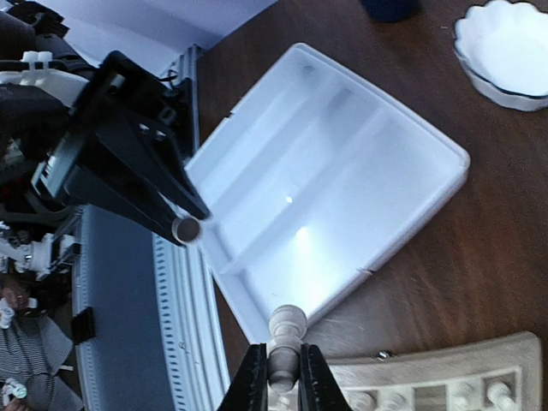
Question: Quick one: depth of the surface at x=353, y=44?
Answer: The camera sees the surface at x=353, y=44 at a depth of 13.8 inches.

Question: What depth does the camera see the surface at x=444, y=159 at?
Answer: The distance from the camera to the surface at x=444, y=159 is 9.5 inches.

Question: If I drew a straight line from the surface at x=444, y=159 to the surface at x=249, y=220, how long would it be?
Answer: Measured in 3D, the distance from the surface at x=444, y=159 to the surface at x=249, y=220 is 9.3 inches.

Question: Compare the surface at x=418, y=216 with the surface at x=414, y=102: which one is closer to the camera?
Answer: Checking the surface at x=418, y=216 against the surface at x=414, y=102, the one with less depth is the surface at x=418, y=216.

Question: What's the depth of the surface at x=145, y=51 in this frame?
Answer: The distance from the camera to the surface at x=145, y=51 is 23.0 inches.

